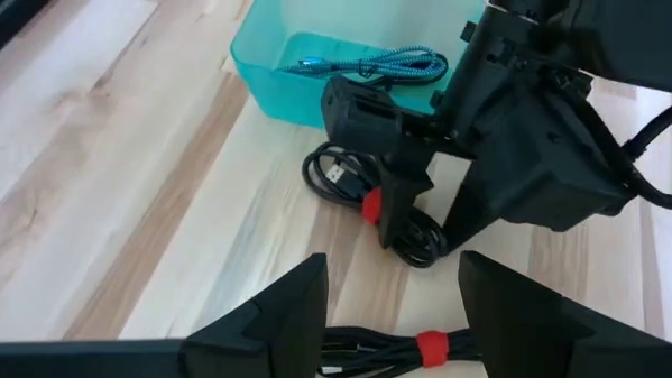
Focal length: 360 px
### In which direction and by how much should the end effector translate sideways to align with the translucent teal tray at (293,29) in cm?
Maybe 7.8 centimeters to the left.

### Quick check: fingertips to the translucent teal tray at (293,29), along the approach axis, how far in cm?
29.9 centimeters along the approach axis.

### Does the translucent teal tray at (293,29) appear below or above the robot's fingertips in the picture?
The translucent teal tray at (293,29) appears above the robot's fingertips in the picture.

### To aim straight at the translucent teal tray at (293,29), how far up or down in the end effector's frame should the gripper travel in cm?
Just 9.7 centimeters up.

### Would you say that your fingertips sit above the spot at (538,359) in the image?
Yes.

